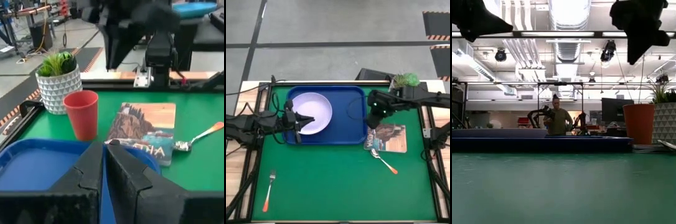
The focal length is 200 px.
Quick one: depth of the booklet at [149, 132]?
[A] 1.02 m [B] 1.82 m [C] 0.57 m [D] 3.24 m
Answer: C
Compare the depth of the spot at pixel [201, 74] and the spot at pixel [124, 193]. Which is farther?
[A] the spot at pixel [201, 74] [B] the spot at pixel [124, 193]
Answer: A
Which sits in front relative to the camera, the spot at pixel [0, 93] or the spot at pixel [23, 58]?
[A] the spot at pixel [0, 93] [B] the spot at pixel [23, 58]
Answer: A
depth of the spot at pixel [114, 24]
[A] 0.07 m [B] 0.32 m [C] 0.03 m [D] 0.15 m
Answer: B
Which is closer to where the photo was taken from, the spot at pixel [29, 63] or the spot at pixel [3, 79]?
[A] the spot at pixel [29, 63] [B] the spot at pixel [3, 79]
Answer: B
I want to know how far the spot at pixel [23, 58] is from the booklet at [149, 132].
[A] 4.72 m [B] 2.22 m
Answer: A
